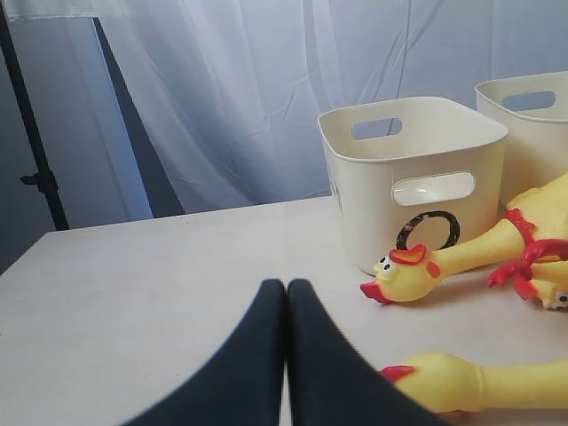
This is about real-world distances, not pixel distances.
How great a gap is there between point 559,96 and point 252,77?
0.49 meters

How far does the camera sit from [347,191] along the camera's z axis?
45.3cm

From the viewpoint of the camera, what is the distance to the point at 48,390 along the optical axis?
1.325 ft

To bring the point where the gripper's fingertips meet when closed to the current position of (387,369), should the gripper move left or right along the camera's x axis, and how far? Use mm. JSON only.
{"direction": "right", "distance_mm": 72}

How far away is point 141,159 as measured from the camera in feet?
3.32

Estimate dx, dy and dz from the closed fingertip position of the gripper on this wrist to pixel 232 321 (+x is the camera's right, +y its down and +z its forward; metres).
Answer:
(-0.054, 0.101, 0.333)

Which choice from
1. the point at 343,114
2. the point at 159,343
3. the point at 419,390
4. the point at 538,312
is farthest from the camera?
the point at 343,114

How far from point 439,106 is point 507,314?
29.9 cm

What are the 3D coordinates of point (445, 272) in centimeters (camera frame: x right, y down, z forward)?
(15.6, 7.6, 42.0)

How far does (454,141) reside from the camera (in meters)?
0.56

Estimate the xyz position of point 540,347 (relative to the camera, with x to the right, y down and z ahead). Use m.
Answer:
(0.215, 0.129, 0.367)

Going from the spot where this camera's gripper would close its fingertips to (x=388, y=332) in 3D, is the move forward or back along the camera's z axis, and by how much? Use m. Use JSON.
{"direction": "forward", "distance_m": 0.288}

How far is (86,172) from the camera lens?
1.06 metres

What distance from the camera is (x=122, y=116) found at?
976 mm

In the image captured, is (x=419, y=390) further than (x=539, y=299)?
No

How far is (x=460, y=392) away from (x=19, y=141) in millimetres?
969

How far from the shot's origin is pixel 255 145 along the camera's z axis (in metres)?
0.86

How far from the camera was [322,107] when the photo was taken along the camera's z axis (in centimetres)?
79.4

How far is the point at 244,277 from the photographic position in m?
0.53

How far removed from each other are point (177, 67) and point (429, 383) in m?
0.71

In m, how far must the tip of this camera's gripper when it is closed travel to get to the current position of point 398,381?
0.22

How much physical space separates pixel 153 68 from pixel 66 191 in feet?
1.40

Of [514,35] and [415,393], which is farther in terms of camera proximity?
[514,35]

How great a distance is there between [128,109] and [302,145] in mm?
407

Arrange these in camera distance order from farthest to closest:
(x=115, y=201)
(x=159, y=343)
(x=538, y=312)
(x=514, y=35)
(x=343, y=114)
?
(x=115, y=201) → (x=514, y=35) → (x=343, y=114) → (x=159, y=343) → (x=538, y=312)

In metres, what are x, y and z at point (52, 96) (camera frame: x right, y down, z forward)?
(-0.505, -0.212, 0.969)
